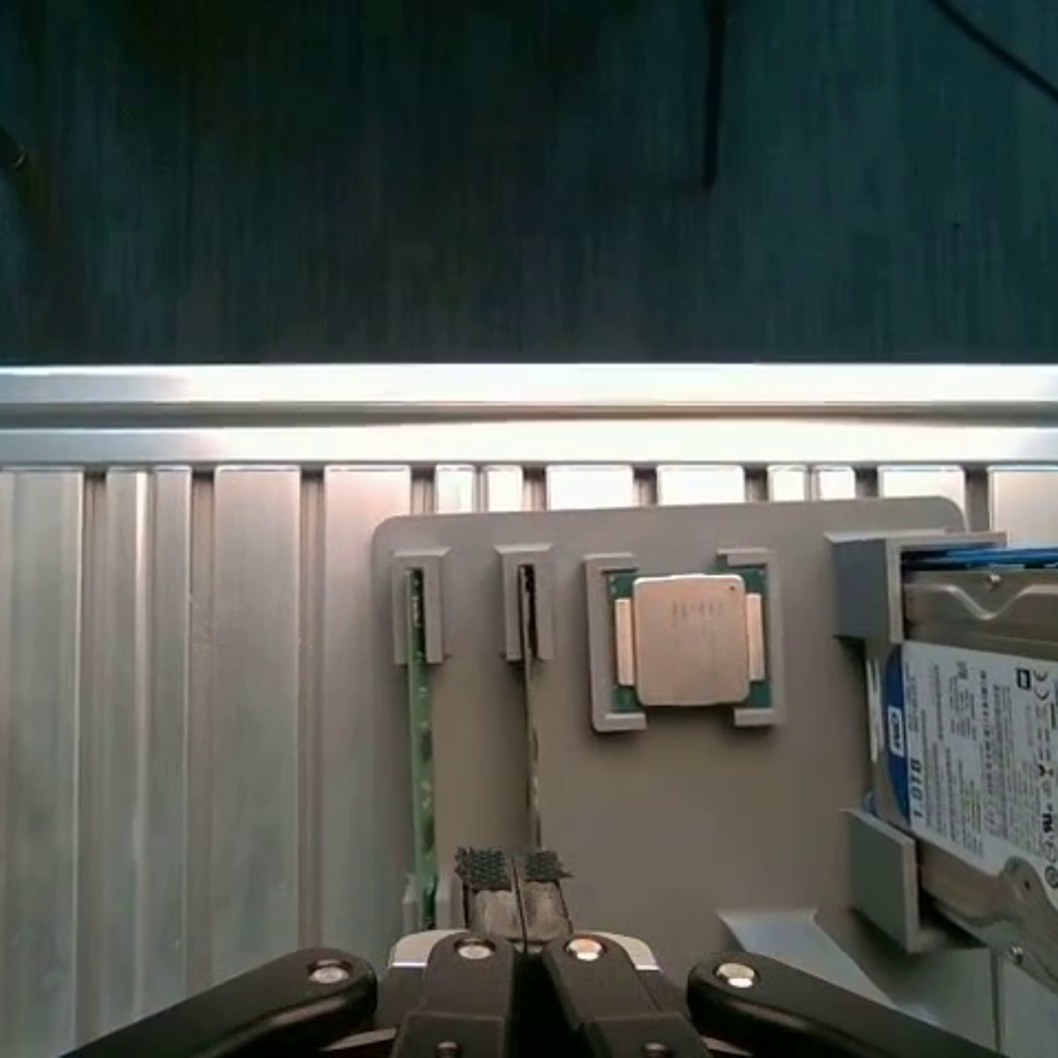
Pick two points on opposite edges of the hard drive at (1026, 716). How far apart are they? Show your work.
Real span ~ 10.0 cm
Endpoints: (1026, 569), (1026, 968)
Span in the image = 968 - 569 = 399 px
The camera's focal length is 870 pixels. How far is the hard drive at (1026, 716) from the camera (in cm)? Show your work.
Depth = focal length * real span / span in the image = 870 * 10.0 / 399 = 21.8 cm
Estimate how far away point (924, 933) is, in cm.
26.0
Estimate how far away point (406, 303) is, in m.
1.185
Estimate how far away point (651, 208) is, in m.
1.199
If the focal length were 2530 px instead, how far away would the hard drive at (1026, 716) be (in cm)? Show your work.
Depth = focal length * real span / span in the image = 2530 * 10.0 / 399 = 63.4 cm
